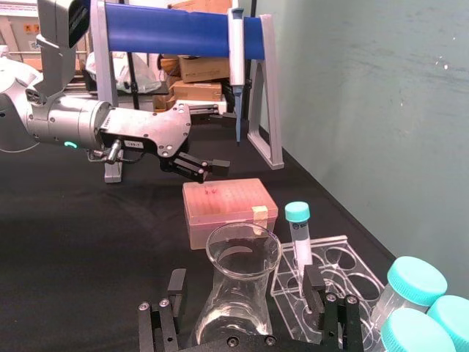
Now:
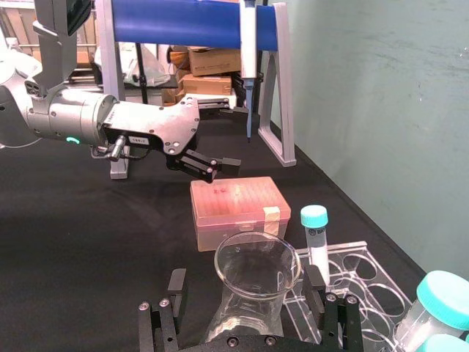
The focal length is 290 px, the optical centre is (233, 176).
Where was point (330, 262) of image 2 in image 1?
[313, 255]
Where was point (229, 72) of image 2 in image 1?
[218, 78]
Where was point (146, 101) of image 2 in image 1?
[137, 107]
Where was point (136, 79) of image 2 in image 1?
[127, 86]
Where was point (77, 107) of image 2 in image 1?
[75, 113]
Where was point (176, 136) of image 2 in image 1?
[169, 140]
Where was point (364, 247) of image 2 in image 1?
[345, 241]
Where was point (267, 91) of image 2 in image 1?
[255, 97]
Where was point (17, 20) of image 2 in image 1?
[7, 27]
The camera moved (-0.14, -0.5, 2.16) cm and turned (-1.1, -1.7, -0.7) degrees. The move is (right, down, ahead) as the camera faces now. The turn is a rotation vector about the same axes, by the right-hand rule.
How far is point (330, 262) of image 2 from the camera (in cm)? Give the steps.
Match in image 1: (313, 255)
Lens distortion: small
Corrected for the turn = (313, 255) rotated by (1.1, 1.7, 0.7) degrees = (321, 251)
Parallax in y = 251 - 262 = -11 px
Pixels from centre = 251 - 176 = 75 px
Depth = (focal length * move down - pixels from centre * move ahead) / parallax = (290 * (-0.5) - 75 * 2.16) / (-11) = (-145 - 162) / (-11) = -307 / (-11) = 27.9 cm
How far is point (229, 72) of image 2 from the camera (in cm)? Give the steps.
Match in image 1: (218, 78)
Lens distortion: small
Corrected for the turn = (218, 78) rotated by (1.1, 1.7, 0.7) degrees = (228, 72)
Parallax in x = 228 - 229 = -1 px, too small to triangulate
Estimated depth ≈ 182.3 cm
